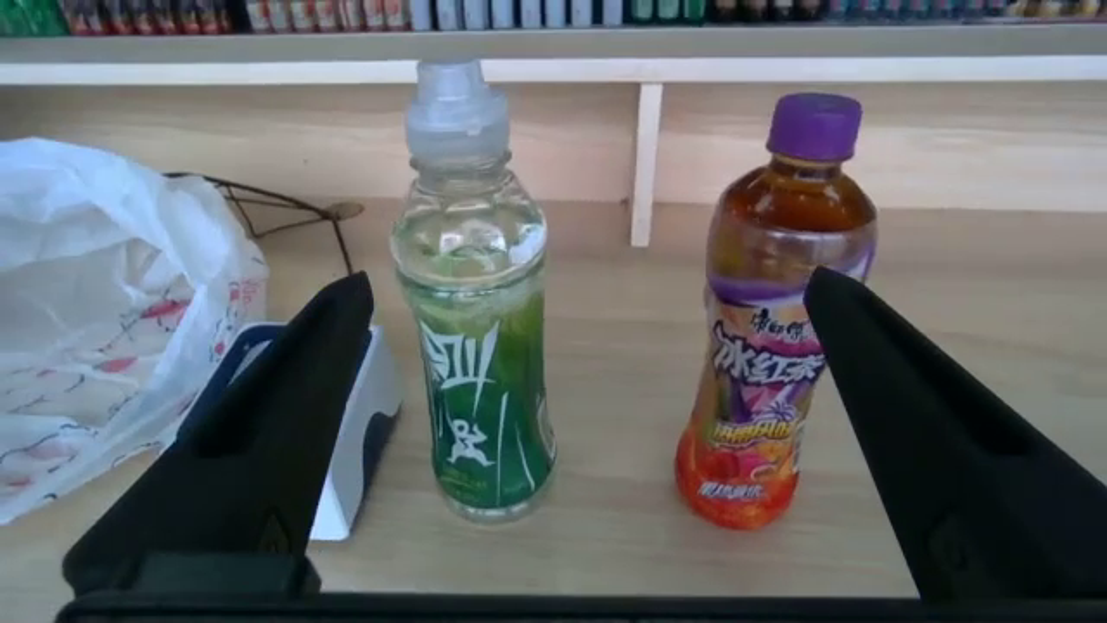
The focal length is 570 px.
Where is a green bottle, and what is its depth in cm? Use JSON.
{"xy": [471, 346], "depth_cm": 24.1}
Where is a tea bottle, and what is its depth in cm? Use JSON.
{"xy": [779, 329], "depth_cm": 21.9}
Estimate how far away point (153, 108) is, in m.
0.65
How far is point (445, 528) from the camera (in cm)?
31.9
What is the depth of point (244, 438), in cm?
8.0
